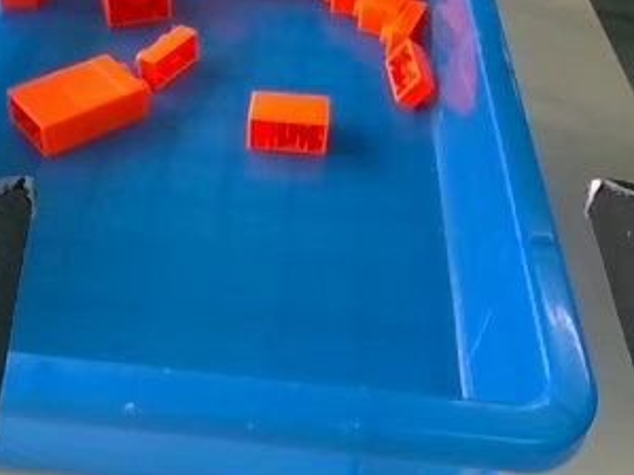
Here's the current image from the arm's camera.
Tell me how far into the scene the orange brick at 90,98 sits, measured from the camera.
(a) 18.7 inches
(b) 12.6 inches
b

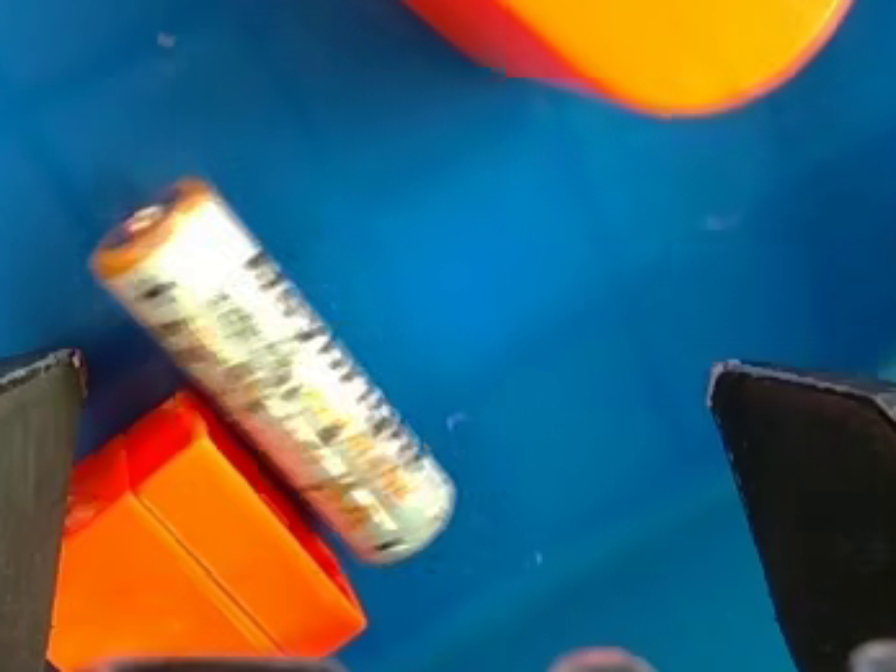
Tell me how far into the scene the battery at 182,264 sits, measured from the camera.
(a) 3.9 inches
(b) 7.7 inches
a

